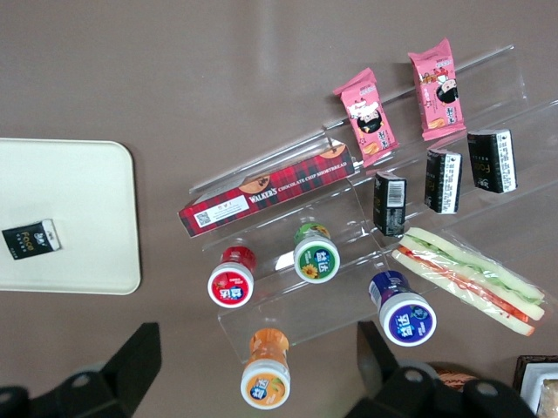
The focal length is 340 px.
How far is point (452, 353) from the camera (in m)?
0.618
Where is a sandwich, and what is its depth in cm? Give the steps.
Position in the image: (467, 274)
Endpoints: (459, 298), (483, 257)
Apparent size = √((483 - 459)² + (298 - 257)²) = 48 px
Actual size ≈ 5.0 cm
Distance from the camera = focal length · actual size / apparent size = 340 · 5.0 / 48 = 35.4 cm
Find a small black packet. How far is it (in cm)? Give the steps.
Position in the image: (390, 187)
Endpoints: (388, 235), (391, 173)
Apparent size = √((391 - 388)² + (235 - 173)²) = 62 px
Actual size ≈ 7.6 cm
Distance from the camera = focal length · actual size / apparent size = 340 · 7.6 / 62 = 41.7 cm
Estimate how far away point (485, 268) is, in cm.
34.8
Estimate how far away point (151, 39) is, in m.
0.503
